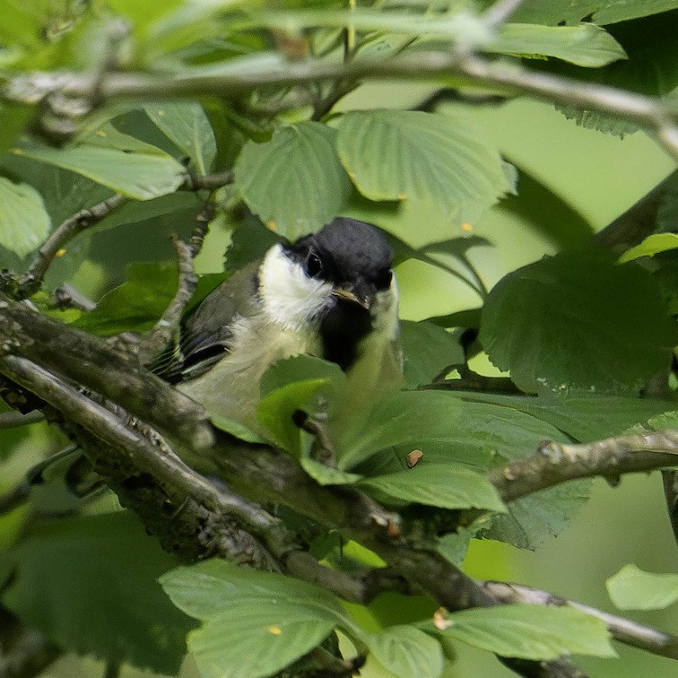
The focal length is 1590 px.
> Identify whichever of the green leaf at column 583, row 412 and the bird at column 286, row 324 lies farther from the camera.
The bird
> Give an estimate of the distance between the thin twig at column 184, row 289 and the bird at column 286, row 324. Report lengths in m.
0.096 m
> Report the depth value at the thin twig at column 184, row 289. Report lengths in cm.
25.2 cm
